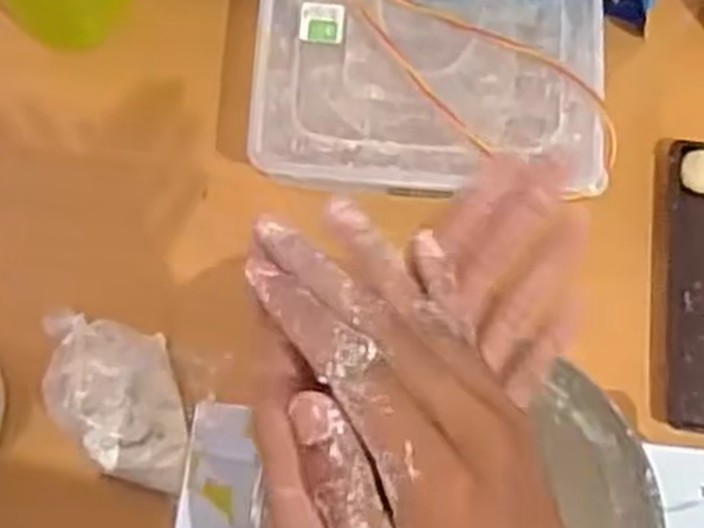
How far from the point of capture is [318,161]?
78.8 cm

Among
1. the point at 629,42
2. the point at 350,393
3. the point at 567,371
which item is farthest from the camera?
the point at 629,42

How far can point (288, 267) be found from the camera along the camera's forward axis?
1.126 feet

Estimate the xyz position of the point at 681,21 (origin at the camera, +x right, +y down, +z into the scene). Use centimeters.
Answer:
(31.0, -22.7, 90.3)

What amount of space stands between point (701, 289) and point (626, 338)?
74 millimetres

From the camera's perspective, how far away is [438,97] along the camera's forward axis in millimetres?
801

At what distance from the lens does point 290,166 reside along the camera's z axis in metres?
0.786

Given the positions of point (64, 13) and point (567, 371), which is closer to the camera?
point (567, 371)

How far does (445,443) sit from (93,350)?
504 millimetres

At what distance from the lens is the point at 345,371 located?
32.3 centimetres

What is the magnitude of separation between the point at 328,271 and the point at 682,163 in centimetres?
57.7

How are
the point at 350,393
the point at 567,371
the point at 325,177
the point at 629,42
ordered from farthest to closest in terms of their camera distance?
1. the point at 629,42
2. the point at 325,177
3. the point at 567,371
4. the point at 350,393

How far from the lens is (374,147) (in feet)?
2.592

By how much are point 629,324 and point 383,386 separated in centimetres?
54.6

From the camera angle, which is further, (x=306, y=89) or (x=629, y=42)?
(x=629, y=42)

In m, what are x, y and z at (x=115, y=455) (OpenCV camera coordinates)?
(-0.171, 0.135, 0.766)

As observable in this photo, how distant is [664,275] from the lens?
82.3cm

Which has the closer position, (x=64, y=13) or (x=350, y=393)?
(x=350, y=393)

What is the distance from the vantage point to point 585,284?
84.2 centimetres

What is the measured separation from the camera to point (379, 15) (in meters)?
0.813

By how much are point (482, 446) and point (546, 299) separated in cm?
9.3

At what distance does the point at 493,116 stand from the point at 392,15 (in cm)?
12.0

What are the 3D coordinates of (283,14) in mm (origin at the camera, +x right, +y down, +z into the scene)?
(-56, -209, 820)
